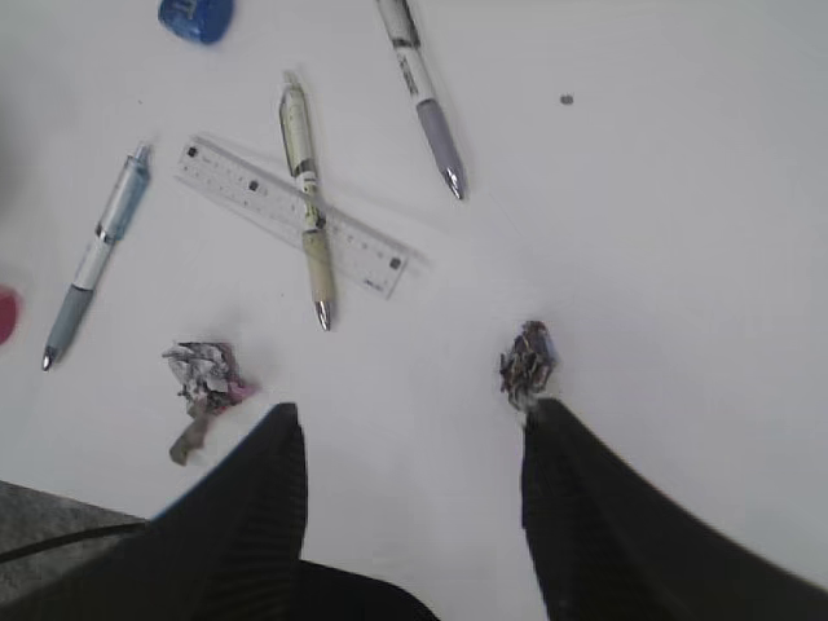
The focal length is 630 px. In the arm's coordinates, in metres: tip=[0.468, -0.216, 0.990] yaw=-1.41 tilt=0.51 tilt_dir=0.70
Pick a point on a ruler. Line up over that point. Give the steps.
Ruler: at (369, 258)
Spot straight below the gripper: (514, 341)
Offset right in the image ≈ -0.073 m
Offset up in the image ≈ 0.041 m
Image right, in the arm's axes = (cos(yaw), sin(yaw)) = (cos(-1.41), sin(-1.41)) = (0.160, -0.987)
Image up, in the arm's axes = (-sin(yaw), cos(yaw)) = (0.987, 0.160)
Move = offset right · image right + offset up · image up = -0.073 · (0.160, -0.987) + 0.041 · (0.987, 0.160) = (0.029, 0.079) m
Goal = tip + move = (0.468, -0.216) + (0.029, 0.079) = (0.497, -0.137) m
Distance to move = √(0.029² + 0.079²) = 0.084 m
Lined up already (within 0.02 m)? 0.084 ≥ 0.02, so no
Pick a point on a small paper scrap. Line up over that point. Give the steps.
Small paper scrap: at (205, 369)
Spot straight below the gripper: (514, 341)
Offset right in the image ≈ -0.168 m
Offset up in the image ≈ -0.017 m
Image right, in the arm's axes = (cos(yaw), sin(yaw)) = (cos(-1.41), sin(-1.41)) = (0.160, -0.987)
Image up, in the arm's axes = (-sin(yaw), cos(yaw)) = (0.987, 0.160)
Move = offset right · image right + offset up · image up = -0.168 · (0.160, -0.987) + (-0.017) · (0.987, 0.160) = (-0.044, 0.163) m
Goal = tip + move = (0.468, -0.216) + (-0.044, 0.163) = (0.424, -0.053) m
Distance to move = √((-0.044)² + 0.163²) = 0.169 m
Lined up already (within 0.02 m)? 0.169 ≥ 0.02, so no
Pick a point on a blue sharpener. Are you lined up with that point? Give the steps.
Blue sharpener: at (197, 20)
Spot straight below the gripper: (514, 341)
Offset right in the image ≈ -0.180 m
Offset up in the image ≈ 0.180 m
Image right, in the arm's axes = (cos(yaw), sin(yaw)) = (cos(-1.41), sin(-1.41)) = (0.160, -0.987)
Image up, in the arm's axes = (-sin(yaw), cos(yaw)) = (0.987, 0.160)
Move = offset right · image right + offset up · image up = -0.180 · (0.160, -0.987) + 0.180 · (0.987, 0.160) = (0.149, 0.206) m
Goal = tip + move = (0.468, -0.216) + (0.149, 0.206) = (0.617, -0.010) m
Distance to move = √(0.149² + 0.206²) = 0.254 m
Lined up (within 0.02 m)? 0.254 ≥ 0.02, so no
